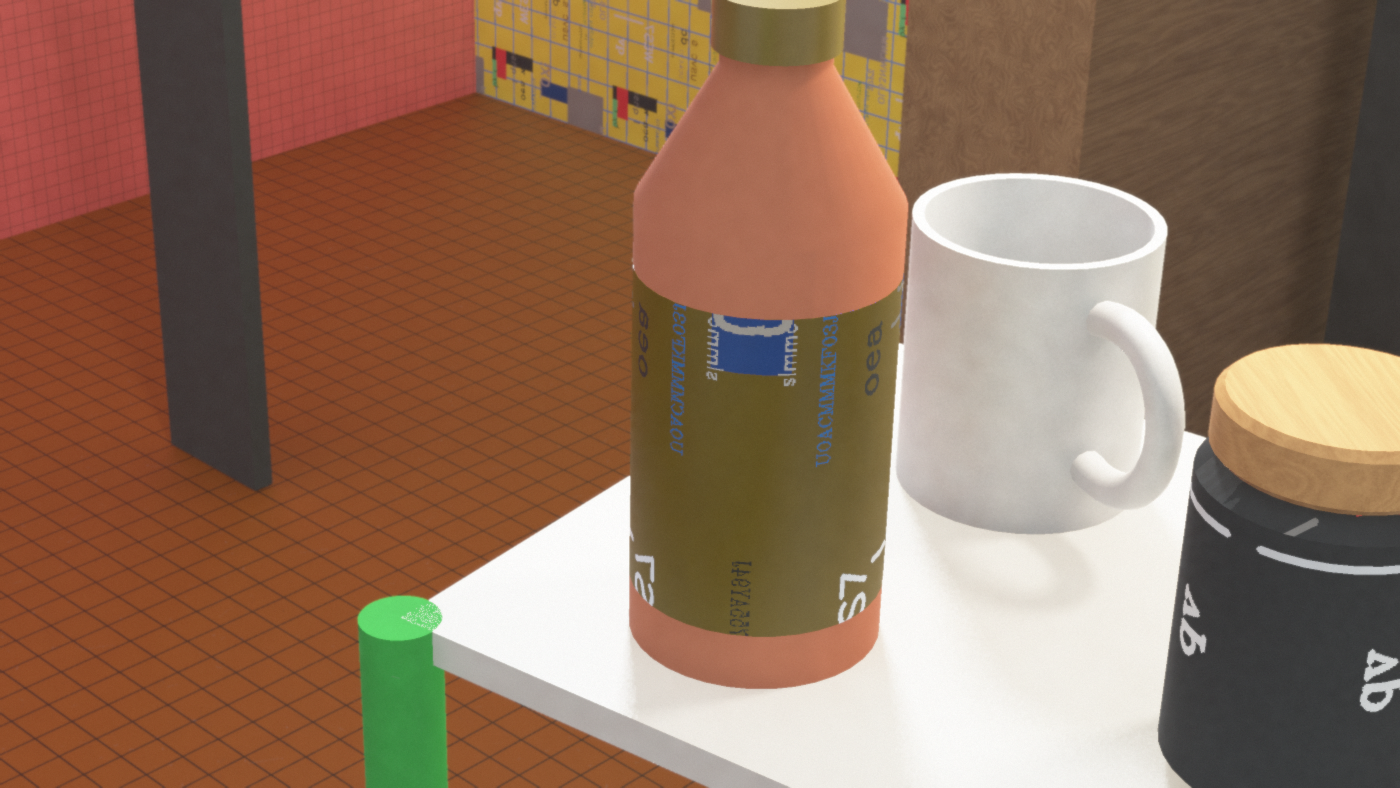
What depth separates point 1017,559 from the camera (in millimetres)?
625

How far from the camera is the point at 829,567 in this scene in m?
0.56

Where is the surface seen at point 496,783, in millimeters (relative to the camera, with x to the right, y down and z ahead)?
(-242, 462, 2771)

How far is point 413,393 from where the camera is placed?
369.7 cm

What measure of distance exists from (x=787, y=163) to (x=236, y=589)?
107.53 inches

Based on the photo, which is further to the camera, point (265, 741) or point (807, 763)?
point (265, 741)

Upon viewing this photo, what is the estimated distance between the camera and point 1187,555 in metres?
0.51

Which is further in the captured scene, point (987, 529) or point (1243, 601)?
point (987, 529)

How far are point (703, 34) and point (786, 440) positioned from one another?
4027 millimetres

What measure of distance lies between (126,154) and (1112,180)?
261.2cm

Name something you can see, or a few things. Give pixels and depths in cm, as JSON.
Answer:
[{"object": "bottle", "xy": [764, 363], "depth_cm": 52.7}]

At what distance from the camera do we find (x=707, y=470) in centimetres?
54.3

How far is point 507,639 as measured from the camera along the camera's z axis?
1.914 feet

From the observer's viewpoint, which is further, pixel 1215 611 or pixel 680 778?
pixel 680 778

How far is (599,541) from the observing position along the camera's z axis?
62.8 centimetres

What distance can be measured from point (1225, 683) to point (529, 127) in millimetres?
4376

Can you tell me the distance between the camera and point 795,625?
0.56 metres

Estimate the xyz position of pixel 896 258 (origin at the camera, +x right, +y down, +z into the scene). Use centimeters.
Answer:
(4.5, -3.1, 53.6)
